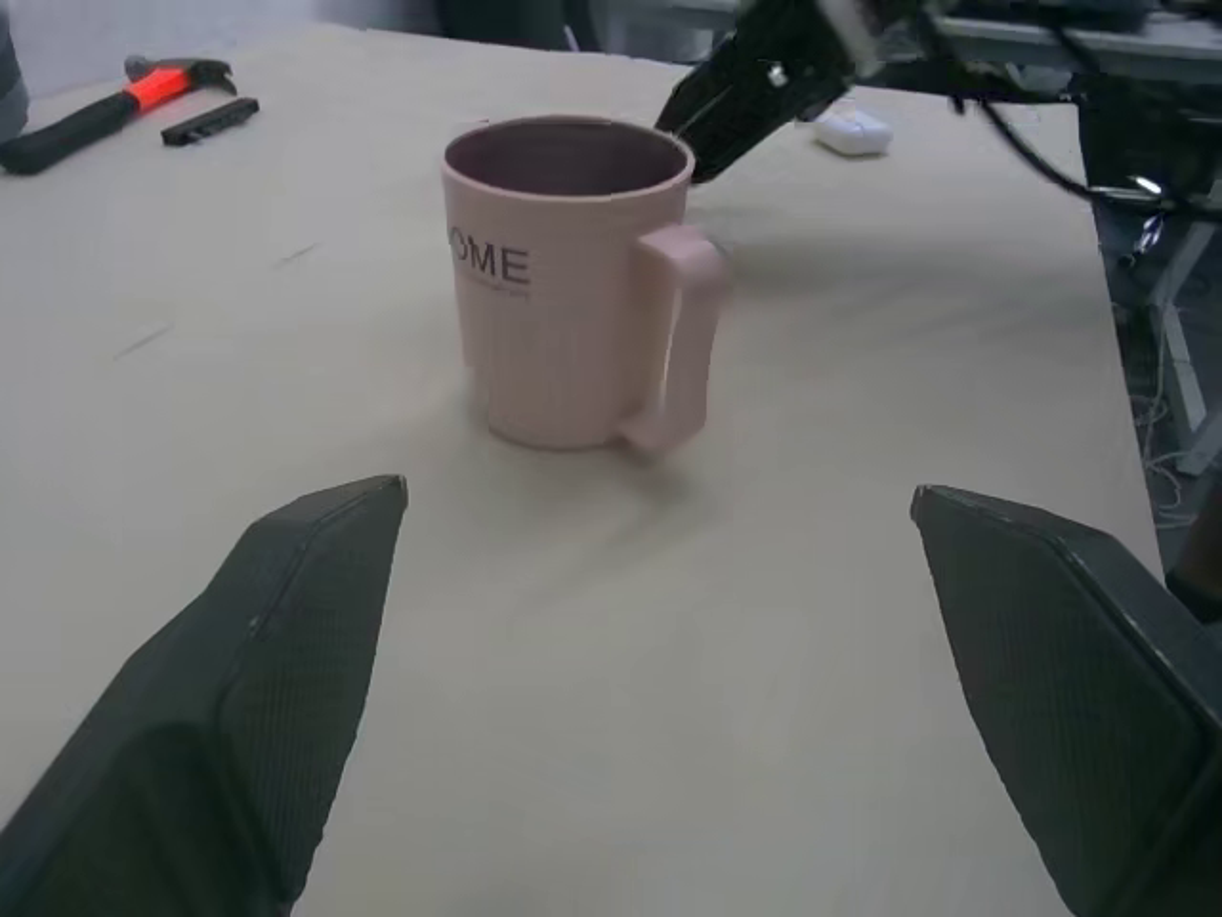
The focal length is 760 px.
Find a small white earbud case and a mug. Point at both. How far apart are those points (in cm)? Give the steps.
Small white earbud case: pixel (850, 128), depth: about 48.7 cm
Mug: pixel (571, 287), depth: about 22.0 cm
Gap across the image: about 23.6 cm
Depth gap = 48.7 - 22.0 = 26.7 cm
Straight-line distance = sqrt(gap across the image^2 + depth gap^2) = sqrt(23.6^2 + 26.7^2) = 35.6 cm
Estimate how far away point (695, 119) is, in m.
0.336
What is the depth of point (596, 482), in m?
0.258
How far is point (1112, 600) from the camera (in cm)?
6.6
